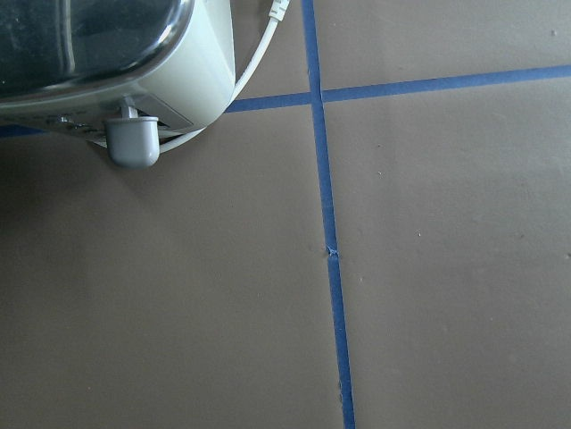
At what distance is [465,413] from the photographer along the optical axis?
0.37 m

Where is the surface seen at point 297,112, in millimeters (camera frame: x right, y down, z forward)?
(10, -88, 349)

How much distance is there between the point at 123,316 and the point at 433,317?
26.9 cm

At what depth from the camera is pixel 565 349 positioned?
0.36 metres

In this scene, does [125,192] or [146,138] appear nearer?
[146,138]

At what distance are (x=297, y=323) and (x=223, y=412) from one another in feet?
0.34

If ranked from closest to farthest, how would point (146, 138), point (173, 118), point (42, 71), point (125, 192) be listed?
point (42, 71)
point (146, 138)
point (173, 118)
point (125, 192)

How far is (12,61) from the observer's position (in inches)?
6.60

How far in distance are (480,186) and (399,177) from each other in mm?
70

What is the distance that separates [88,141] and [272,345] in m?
0.23

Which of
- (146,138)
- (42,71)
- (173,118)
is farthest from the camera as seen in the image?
(173,118)

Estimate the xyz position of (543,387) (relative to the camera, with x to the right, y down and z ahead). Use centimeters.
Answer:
(22.9, 15.1, 36.6)

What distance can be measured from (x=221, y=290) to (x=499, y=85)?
29.2 centimetres

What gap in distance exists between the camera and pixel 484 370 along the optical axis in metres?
0.36

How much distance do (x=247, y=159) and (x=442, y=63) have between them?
182mm

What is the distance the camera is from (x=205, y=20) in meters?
0.20

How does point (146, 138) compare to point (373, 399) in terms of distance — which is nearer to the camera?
point (146, 138)

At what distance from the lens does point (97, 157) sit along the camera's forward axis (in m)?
0.35

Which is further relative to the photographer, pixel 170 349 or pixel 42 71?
pixel 170 349

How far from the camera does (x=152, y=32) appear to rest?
17.0 cm

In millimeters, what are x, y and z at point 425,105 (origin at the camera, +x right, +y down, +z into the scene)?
(117, -93, 350)

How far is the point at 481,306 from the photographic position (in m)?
0.36

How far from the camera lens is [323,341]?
362 mm
